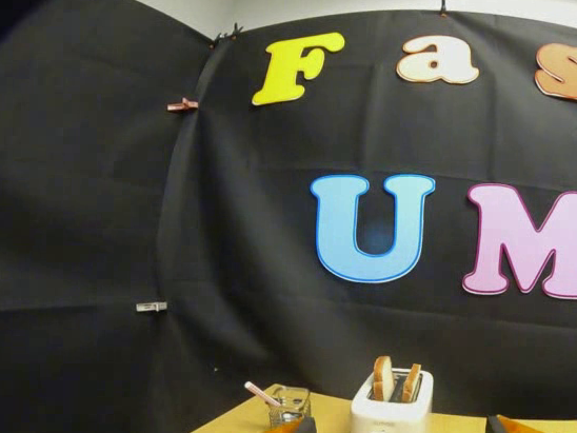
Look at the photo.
depth of the spot at [395, 277]: 773 mm.
depth of the spot at [489, 370]: 630 mm.
depth of the spot at [309, 190]: 917 mm.
depth of the spot at [559, 309]: 589 mm.
depth of the spot at [319, 230]: 879 mm.
depth of the spot at [354, 231]: 840 mm.
the spot at [378, 314] depth (from camera): 771 mm.
